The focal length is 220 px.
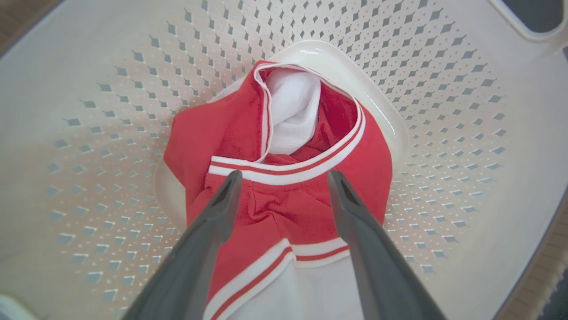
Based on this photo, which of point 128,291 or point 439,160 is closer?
point 128,291

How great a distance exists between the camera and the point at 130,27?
108 mm

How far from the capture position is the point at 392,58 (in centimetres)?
19.3

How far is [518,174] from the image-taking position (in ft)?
0.437

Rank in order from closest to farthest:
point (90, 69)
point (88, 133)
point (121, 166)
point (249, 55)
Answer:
point (90, 69)
point (88, 133)
point (121, 166)
point (249, 55)

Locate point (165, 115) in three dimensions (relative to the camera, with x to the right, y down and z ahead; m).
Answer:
(-0.102, -0.046, 0.178)

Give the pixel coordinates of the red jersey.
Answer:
(289, 208)

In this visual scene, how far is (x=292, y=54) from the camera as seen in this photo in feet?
0.743

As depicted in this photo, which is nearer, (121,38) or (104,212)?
(121,38)

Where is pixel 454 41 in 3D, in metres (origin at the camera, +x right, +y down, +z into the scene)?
(0.122, -0.093, 0.150)

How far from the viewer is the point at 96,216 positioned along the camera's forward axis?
0.463 ft

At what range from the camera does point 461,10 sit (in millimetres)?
137

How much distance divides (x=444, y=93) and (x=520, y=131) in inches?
2.35

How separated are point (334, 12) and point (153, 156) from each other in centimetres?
20.8

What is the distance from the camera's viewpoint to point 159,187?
20.8cm

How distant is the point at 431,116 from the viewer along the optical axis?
19.4 cm

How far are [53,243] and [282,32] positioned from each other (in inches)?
8.91

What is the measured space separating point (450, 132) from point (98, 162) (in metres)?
0.279
